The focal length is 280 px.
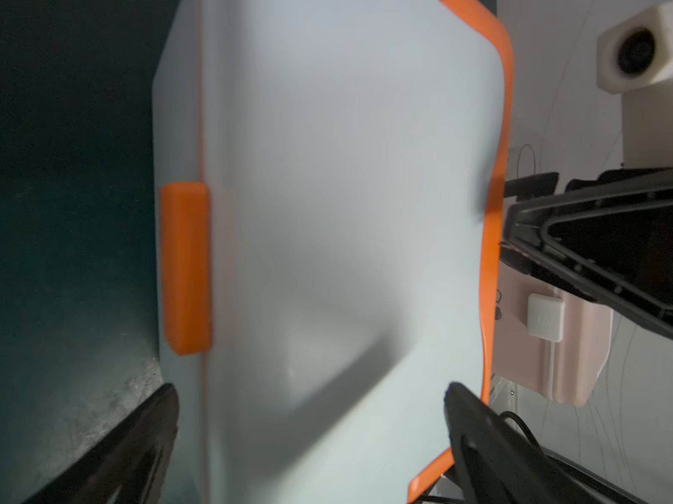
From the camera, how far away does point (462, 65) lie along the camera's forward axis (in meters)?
0.113

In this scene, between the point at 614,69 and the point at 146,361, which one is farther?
the point at 146,361

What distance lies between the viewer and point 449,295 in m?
0.134

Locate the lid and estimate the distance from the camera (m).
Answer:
(349, 218), 0.088 m

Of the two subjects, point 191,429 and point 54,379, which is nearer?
point 191,429

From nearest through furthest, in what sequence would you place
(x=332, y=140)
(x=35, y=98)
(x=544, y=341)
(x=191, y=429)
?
(x=332, y=140) < (x=191, y=429) < (x=35, y=98) < (x=544, y=341)

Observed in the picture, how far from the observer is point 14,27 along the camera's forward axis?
12.5 centimetres

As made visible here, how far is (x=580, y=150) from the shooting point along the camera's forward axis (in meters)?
0.479

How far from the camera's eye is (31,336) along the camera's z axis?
5.64 inches

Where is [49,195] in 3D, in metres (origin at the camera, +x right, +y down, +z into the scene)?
(-0.159, -0.029, 0.141)

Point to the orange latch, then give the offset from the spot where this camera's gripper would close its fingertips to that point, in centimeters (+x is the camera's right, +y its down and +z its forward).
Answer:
(185, 266), offset (-3.4, -4.4, -1.9)

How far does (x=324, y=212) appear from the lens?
0.082 meters

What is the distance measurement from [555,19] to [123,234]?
2.060 ft

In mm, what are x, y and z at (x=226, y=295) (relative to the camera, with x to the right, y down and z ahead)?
(-32, 12, 79)

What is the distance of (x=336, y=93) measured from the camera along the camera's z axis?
3.06 inches

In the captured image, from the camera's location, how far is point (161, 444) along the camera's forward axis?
82 mm

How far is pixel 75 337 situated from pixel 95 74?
0.145m

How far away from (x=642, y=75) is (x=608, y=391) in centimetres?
61.7

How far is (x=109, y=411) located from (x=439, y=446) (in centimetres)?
19.9
